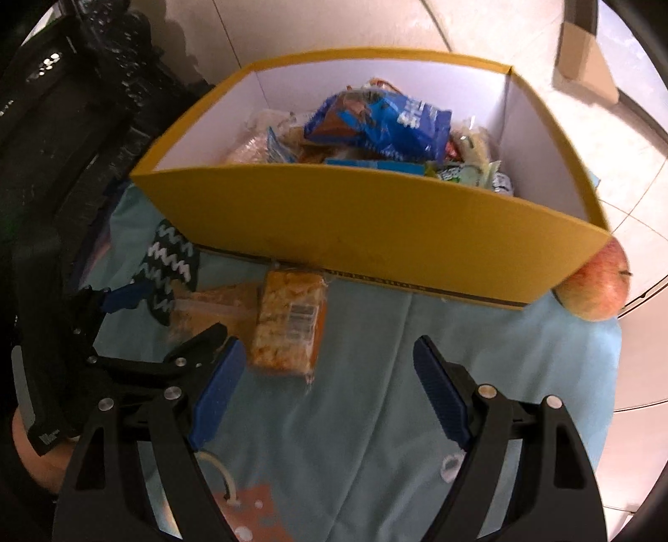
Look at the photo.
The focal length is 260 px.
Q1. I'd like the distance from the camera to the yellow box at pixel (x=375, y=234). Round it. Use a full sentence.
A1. The distance from the camera to the yellow box at pixel (x=375, y=234) is 14 centimeters.

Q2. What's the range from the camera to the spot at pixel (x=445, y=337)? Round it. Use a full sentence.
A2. From the lens, the spot at pixel (x=445, y=337) is about 18 centimeters away.

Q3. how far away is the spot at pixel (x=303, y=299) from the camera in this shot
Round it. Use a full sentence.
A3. The camera depth at the spot at pixel (x=303, y=299) is 18 centimeters.

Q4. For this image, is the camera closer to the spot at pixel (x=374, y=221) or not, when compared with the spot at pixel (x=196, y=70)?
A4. Yep.

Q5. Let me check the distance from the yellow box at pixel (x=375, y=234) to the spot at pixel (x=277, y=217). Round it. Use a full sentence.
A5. From the yellow box at pixel (x=375, y=234) to the spot at pixel (x=277, y=217) it is 6 centimeters.

